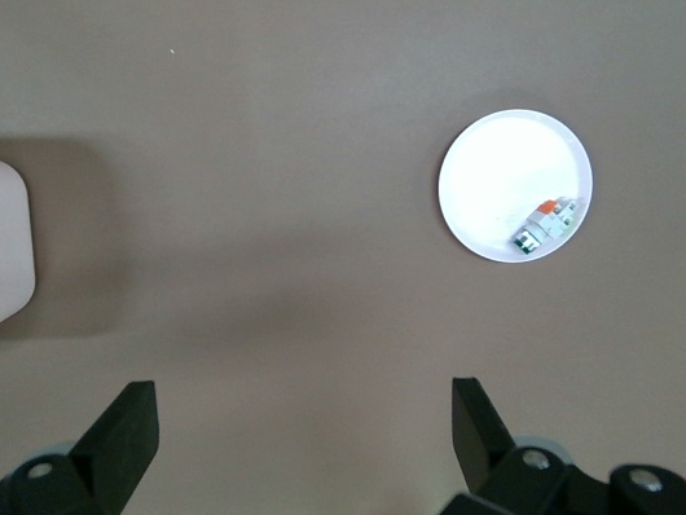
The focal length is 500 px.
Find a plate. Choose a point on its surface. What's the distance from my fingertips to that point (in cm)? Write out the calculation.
Where the fingertips would meet: pixel (305, 388), depth: about 16.4 cm
Plate: pixel (518, 159), depth: about 60.9 cm
Ahead = object depth - fingertip depth = 60.9 - 16.4 = 44.5 cm
Right of the fingertips: about 23.0 cm
Down from the fingertips: about -11.7 cm
Total distance = sqrt(ahead^2 + right^2 + down^2) = sqrt(44.5^2 + 23.0^2 + (-11.7)^2) = 51.4 cm
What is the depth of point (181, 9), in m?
0.599
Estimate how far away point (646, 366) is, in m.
0.642
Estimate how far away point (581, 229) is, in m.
0.622
